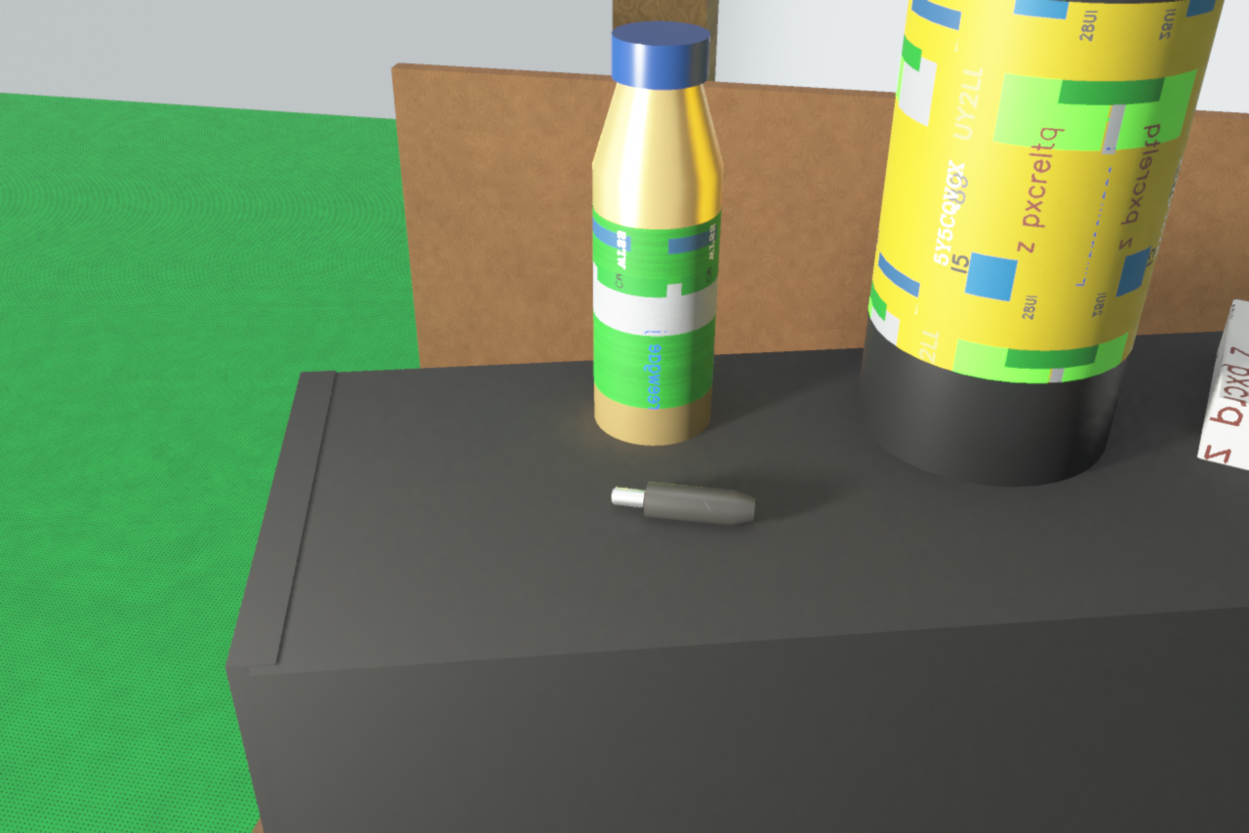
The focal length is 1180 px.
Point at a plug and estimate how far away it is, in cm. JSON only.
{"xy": [689, 503], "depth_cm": 36.7}
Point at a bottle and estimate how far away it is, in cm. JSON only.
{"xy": [656, 238], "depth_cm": 37.0}
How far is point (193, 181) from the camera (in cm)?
435.7
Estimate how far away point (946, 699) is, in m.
0.348
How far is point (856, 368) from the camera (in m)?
0.459
